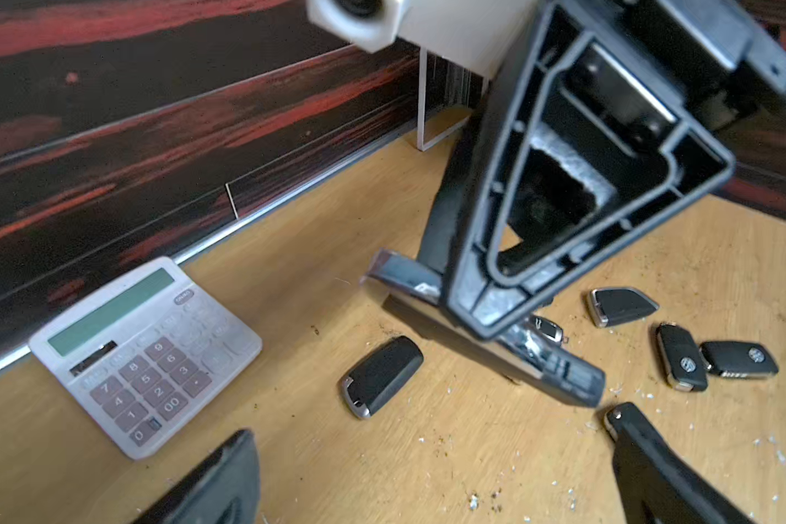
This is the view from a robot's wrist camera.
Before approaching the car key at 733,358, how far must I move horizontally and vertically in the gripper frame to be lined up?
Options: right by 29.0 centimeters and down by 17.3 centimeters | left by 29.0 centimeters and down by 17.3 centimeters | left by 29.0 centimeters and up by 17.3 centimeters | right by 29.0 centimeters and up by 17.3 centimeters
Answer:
right by 29.0 centimeters and down by 17.3 centimeters
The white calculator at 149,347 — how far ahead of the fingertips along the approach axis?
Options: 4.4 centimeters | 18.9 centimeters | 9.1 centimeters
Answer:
18.9 centimeters
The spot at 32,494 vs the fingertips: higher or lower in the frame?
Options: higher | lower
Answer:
lower
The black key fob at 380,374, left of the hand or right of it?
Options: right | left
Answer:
left
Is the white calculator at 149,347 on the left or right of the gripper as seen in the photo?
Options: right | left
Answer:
left
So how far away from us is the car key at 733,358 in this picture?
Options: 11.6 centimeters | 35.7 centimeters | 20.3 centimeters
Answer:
35.7 centimeters
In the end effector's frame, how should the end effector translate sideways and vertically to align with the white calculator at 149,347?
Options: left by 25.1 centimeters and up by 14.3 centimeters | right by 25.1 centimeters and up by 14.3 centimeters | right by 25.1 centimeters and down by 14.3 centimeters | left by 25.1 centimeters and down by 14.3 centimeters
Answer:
left by 25.1 centimeters and down by 14.3 centimeters
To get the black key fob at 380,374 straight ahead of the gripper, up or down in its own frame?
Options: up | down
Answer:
down
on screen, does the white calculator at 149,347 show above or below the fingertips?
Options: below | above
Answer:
above
